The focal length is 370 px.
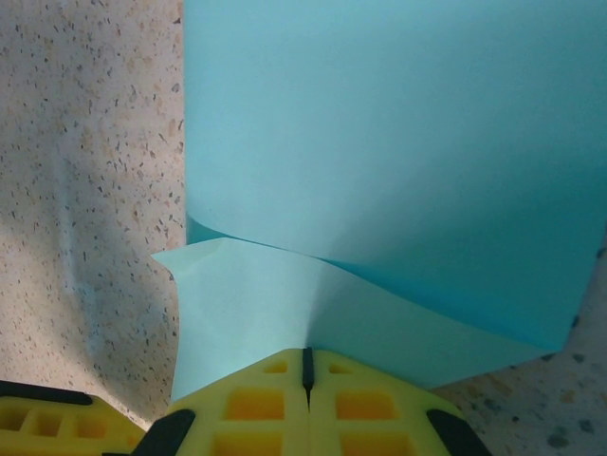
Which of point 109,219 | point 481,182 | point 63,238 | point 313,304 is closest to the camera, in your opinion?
point 481,182

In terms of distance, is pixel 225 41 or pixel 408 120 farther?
pixel 225 41

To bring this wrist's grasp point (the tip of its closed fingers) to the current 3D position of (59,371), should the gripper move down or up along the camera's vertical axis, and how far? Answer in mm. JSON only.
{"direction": "down", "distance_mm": 41}

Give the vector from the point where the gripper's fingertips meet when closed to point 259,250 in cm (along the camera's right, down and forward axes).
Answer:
(-1.3, -3.0, 0.4)

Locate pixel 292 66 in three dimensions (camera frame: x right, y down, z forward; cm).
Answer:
(-0.3, -3.6, 8.1)

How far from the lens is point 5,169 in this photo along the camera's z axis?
0.188 metres

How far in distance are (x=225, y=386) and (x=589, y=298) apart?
0.213ft

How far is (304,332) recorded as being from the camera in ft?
0.307

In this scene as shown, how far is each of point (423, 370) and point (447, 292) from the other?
0.018 m

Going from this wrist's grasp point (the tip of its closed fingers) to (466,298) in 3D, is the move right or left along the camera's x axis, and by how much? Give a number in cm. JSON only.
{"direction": "right", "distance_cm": 2.9}

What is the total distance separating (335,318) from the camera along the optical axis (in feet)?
0.287

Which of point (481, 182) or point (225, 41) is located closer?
point (481, 182)

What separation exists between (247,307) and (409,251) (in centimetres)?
5.0

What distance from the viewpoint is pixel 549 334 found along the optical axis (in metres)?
0.063

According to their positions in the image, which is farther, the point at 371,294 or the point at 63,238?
the point at 63,238

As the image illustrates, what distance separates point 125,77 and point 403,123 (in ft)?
0.304

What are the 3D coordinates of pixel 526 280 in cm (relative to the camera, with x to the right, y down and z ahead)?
(3.8, 0.8, 6.4)

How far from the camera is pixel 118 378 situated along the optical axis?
0.159m

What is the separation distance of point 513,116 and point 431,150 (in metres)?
0.014

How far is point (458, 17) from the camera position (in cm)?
6.2

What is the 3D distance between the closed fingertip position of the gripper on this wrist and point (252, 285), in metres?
0.027

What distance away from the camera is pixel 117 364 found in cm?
15.7

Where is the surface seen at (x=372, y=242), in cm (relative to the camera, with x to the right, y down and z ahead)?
(1.4, 0.2, 7.9)

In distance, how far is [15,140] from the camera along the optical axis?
0.173m

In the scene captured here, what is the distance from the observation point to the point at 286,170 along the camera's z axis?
8.8cm

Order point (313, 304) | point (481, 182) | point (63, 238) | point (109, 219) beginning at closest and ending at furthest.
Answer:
point (481, 182), point (313, 304), point (109, 219), point (63, 238)

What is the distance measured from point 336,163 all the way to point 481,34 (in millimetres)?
35
